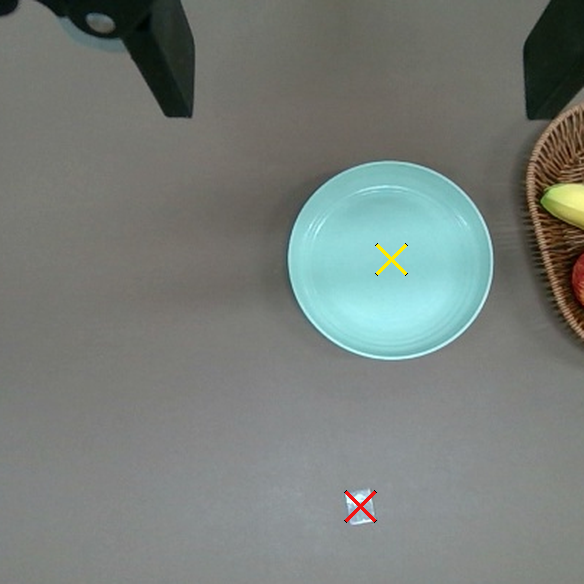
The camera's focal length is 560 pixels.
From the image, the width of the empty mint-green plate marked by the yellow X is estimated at 20.1 centimetres.
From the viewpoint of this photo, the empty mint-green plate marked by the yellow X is 56.4 centimetres away.
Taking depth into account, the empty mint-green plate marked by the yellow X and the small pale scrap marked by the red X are 24.2 centimetres apart.
